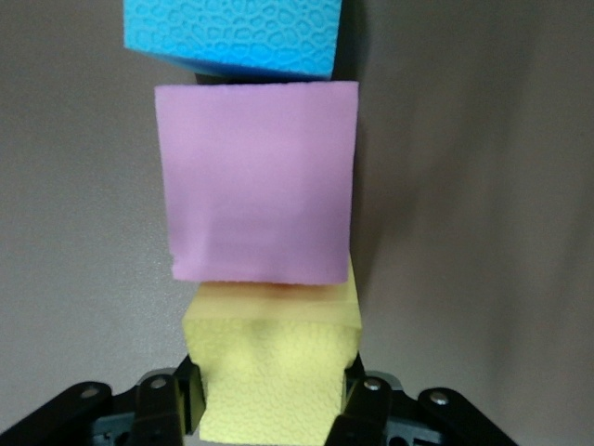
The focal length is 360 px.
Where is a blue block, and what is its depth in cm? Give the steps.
Pixel: (231, 36)
Edge pixels: (123, 41), (337, 41)
Apparent span = 337 - 123 = 214 px
True span ≈ 5.9 cm
Depth = focal length × true span / apparent span = 360 × 5.9 / 214 = 9.9 cm
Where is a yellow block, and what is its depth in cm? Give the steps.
Pixel: (273, 372)
Edge pixels: (200, 372), (357, 348)
Apparent span = √((357 - 200)² + (372 - 348)²) = 159 px
True span ≈ 5.5 cm
Depth = focal length × true span / apparent span = 360 × 5.5 / 159 = 12.5 cm
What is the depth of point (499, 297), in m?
0.197
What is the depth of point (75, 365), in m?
0.196
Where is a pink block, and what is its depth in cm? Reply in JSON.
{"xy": [257, 182], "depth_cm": 11.0}
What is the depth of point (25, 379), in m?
0.197
